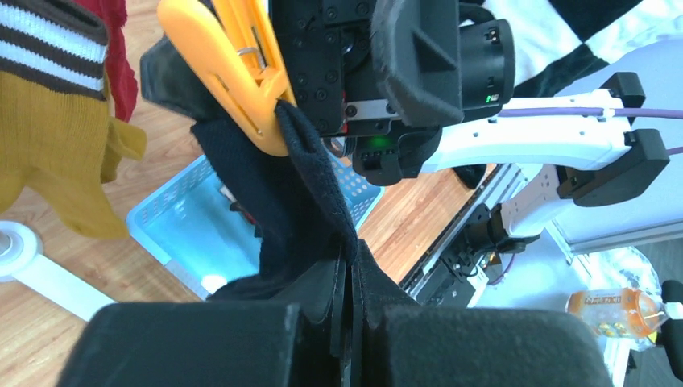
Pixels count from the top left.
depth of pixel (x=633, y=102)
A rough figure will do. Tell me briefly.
Pixel (x=633, y=102) sits 12 in from the camera.
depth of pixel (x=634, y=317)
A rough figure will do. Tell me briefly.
Pixel (x=634, y=317) sits 27 in from the camera.
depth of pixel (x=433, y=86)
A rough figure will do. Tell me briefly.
Pixel (x=433, y=86) sits 5 in from the camera.
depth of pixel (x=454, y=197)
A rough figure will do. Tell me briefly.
Pixel (x=454, y=197) sits 29 in from the camera.
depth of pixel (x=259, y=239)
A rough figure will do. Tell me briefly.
Pixel (x=259, y=239) sits 20 in from the camera.
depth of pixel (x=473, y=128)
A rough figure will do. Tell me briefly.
Pixel (x=473, y=128) sits 12 in from the camera.
